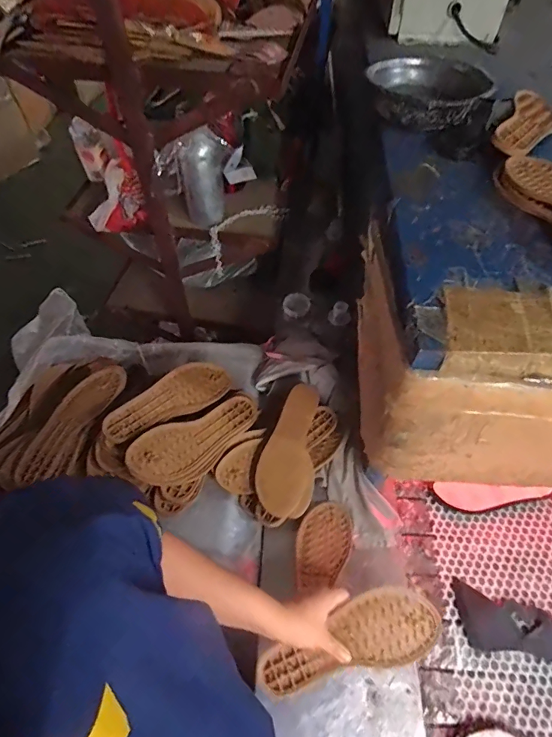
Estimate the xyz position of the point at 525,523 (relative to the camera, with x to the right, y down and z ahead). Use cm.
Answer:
(45.0, 27.9, 75.6)

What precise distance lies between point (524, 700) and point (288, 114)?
1.374m

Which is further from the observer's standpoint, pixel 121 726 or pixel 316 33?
pixel 316 33

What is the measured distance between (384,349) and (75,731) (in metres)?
0.499

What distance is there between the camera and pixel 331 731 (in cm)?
56.9

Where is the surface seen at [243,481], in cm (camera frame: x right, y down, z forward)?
(-5.7, 19.9, 73.9)

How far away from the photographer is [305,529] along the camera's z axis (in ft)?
2.332

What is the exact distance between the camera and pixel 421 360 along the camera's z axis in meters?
0.470

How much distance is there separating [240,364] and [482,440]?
53.2cm

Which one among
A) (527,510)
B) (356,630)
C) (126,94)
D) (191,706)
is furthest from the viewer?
(527,510)

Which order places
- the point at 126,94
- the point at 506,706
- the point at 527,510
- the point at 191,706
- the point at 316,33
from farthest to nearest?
the point at 316,33
the point at 527,510
the point at 126,94
the point at 506,706
the point at 191,706

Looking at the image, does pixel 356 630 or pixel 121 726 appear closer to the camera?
pixel 121 726

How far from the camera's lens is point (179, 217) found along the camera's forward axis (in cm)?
93.0

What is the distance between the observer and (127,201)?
0.888 meters

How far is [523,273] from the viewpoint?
0.526 meters

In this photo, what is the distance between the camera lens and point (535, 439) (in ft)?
1.818

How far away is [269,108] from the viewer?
1.150m

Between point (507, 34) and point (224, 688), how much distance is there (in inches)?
54.18

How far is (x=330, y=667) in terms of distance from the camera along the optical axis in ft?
1.765

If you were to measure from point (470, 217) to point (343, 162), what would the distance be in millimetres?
817

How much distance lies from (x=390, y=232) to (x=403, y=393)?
9.57 inches

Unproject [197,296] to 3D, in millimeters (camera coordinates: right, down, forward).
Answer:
(-231, -211, 1236)

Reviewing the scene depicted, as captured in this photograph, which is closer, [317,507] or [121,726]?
[121,726]
